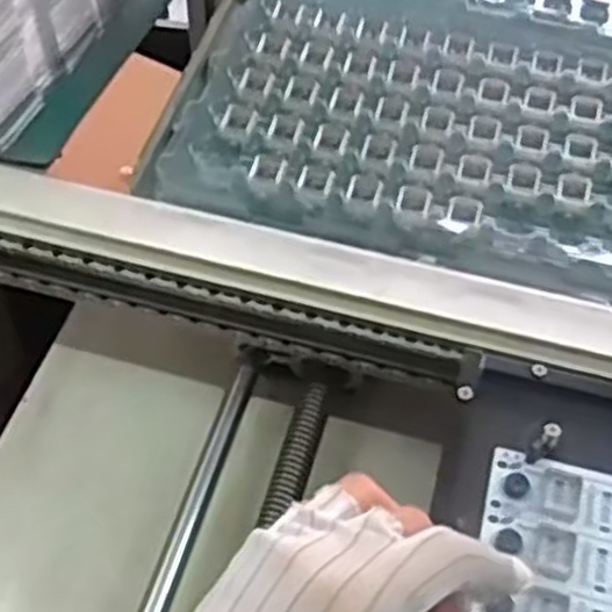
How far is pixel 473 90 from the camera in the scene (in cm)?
58.8

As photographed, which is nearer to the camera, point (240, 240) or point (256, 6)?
point (240, 240)

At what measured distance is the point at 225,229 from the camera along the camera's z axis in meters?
0.534

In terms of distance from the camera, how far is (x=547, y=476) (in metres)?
0.446

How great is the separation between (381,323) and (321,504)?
0.619 feet

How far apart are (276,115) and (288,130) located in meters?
0.012

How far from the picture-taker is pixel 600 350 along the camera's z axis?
485 millimetres

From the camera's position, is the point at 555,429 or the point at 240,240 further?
the point at 240,240

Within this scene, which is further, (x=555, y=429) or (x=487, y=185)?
(x=487, y=185)

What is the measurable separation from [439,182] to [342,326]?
111mm

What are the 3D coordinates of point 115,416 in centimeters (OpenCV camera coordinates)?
(-11.8, 6.9, 57.3)

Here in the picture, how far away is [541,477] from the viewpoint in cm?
44.6

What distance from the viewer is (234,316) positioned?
53.0 centimetres

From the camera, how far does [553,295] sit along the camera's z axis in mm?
508

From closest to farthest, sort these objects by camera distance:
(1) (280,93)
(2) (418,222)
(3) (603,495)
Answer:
(3) (603,495) → (2) (418,222) → (1) (280,93)

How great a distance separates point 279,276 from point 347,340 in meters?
0.053

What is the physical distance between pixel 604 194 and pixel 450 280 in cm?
11.3

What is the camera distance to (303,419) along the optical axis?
1.788ft

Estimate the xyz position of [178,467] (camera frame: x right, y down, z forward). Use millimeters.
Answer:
(-77, 98, 558)

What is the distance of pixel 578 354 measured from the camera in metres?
0.485

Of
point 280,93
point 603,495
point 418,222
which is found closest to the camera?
point 603,495

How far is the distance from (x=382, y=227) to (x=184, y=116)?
0.147 meters

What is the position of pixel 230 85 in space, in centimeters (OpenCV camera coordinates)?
(-4.8, -14.1, 58.6)
